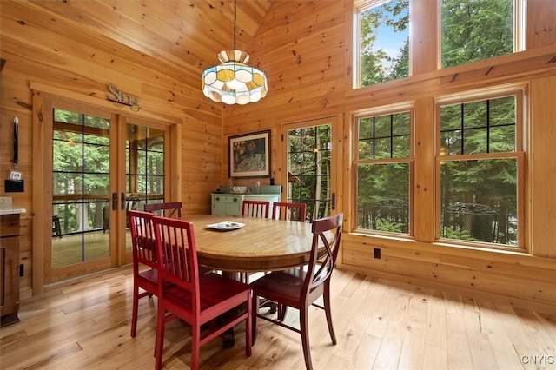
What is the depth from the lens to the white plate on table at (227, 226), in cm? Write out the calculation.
Opposite edges: (206, 226), (244, 226)
Real size parallel to the image plane ≈ 32.1 cm
Size in pixels = 244 - 206 = 38 px
Focal length ≈ 240 px
Distance from the camera = focal length * real size / size in pixels = 240 * 32.1 / 38 = 202.7 cm
